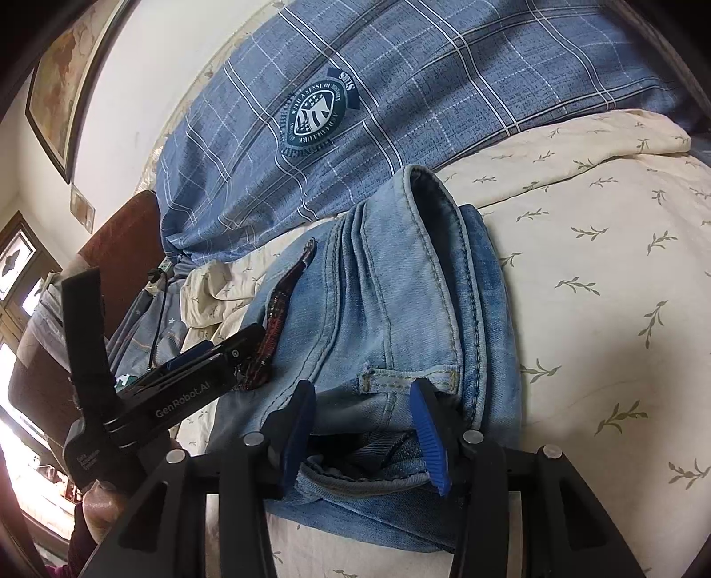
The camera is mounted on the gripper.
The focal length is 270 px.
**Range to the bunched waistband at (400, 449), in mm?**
approx. 114 mm

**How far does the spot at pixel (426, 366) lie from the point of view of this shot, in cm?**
approx. 12.1 cm

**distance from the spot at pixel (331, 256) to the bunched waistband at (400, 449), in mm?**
approx. 120 mm

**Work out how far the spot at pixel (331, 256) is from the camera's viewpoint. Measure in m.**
approx. 0.171 m

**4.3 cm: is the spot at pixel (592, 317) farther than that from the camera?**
yes

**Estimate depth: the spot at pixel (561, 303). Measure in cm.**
approx. 12.1 cm

